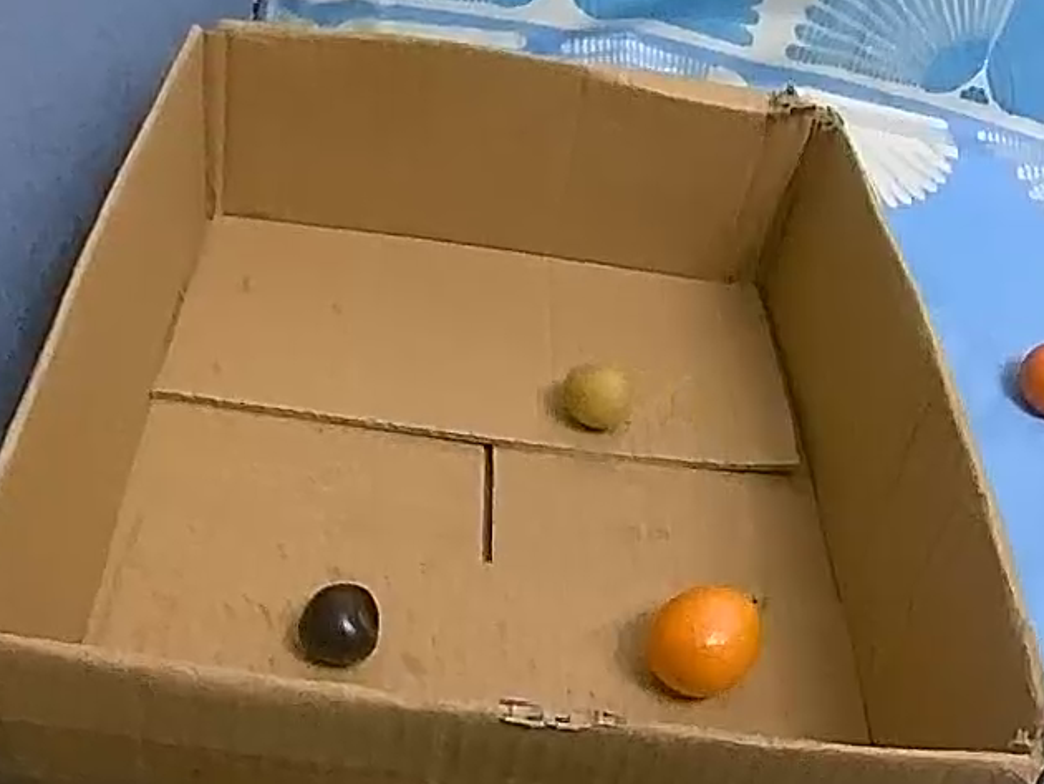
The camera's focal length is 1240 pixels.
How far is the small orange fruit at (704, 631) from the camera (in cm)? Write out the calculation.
True span ≈ 3.5 cm
Edge pixels: (704, 585), (704, 696)
Span in pixels = 696 - 585 = 111 px
Depth = focal length · true span / span in pixels = 1240 · 3.5 / 111 = 39.1 cm
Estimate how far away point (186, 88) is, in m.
0.481
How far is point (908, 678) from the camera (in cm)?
36.2
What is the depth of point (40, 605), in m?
0.344
